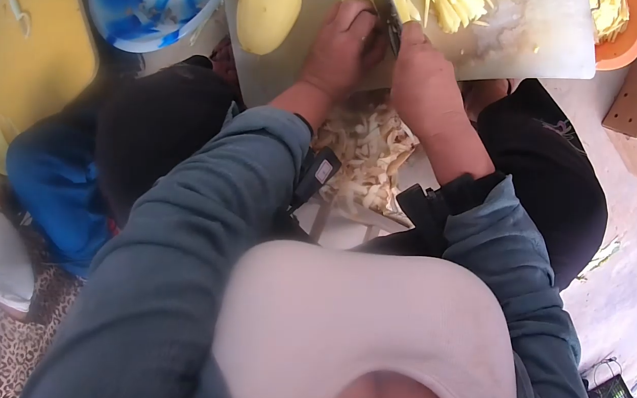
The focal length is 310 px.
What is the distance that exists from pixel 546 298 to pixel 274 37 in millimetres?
395

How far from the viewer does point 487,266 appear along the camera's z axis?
0.251 metres

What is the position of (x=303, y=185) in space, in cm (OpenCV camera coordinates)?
(-1.5, -1.4, 31.7)

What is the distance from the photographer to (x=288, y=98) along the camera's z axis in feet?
1.070

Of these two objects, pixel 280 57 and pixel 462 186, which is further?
pixel 280 57

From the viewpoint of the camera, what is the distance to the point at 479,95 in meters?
0.581

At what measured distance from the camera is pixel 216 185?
0.219m

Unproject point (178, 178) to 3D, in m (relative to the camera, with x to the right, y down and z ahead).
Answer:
(-0.099, -0.015, 0.206)

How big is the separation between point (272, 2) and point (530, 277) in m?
0.385

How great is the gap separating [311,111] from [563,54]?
39.3cm

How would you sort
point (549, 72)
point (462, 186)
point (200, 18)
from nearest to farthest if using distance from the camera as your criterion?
point (462, 186) < point (549, 72) < point (200, 18)

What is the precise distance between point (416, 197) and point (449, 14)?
0.245 m

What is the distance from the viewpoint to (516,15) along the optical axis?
32.2cm

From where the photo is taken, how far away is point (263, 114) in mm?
271

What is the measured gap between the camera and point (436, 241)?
0.980ft

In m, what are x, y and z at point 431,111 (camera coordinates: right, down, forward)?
(0.101, -0.080, 0.264)

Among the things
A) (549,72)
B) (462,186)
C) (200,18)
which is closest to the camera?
(462,186)

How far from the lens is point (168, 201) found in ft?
0.632

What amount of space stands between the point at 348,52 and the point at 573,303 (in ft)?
4.286

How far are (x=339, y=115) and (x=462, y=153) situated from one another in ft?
1.219

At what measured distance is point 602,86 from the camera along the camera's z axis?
56.6cm
